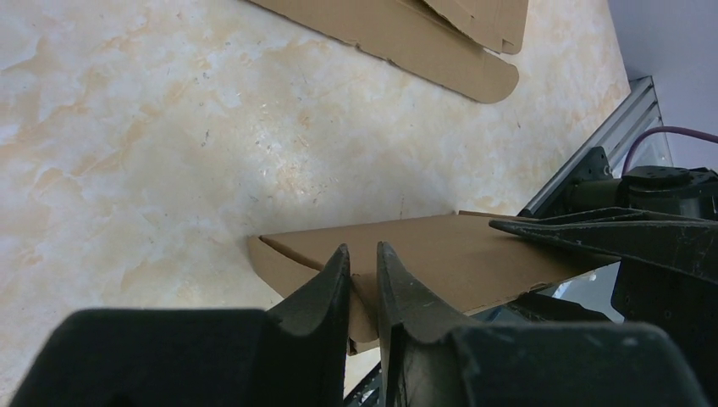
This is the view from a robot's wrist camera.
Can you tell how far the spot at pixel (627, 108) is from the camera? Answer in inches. 22.1
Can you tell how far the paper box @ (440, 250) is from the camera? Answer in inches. 8.0
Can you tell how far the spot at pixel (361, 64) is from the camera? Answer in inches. 12.0
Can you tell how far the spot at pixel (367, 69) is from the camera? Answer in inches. 12.2
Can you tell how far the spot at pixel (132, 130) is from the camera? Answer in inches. 8.7
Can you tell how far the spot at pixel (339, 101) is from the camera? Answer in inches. 11.6
